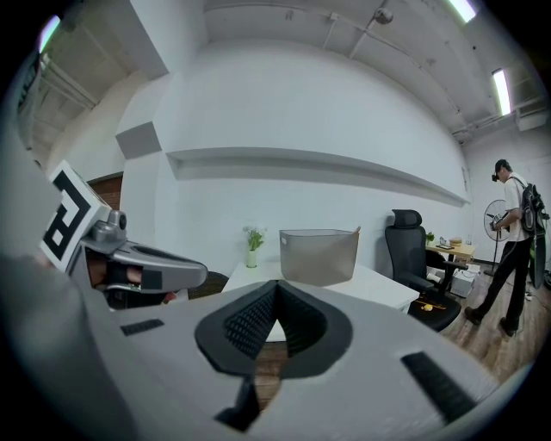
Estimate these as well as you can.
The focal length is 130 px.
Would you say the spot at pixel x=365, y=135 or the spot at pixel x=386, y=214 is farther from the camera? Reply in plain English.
The spot at pixel x=386, y=214.
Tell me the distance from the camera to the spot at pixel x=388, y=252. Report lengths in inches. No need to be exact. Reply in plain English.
Approximately 40 in.
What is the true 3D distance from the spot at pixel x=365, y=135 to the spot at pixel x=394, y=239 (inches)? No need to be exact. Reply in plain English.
~34 in
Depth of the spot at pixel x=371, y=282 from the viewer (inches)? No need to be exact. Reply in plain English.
It's about 20 in away.
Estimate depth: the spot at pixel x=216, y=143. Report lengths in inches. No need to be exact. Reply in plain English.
The depth is 27 in.
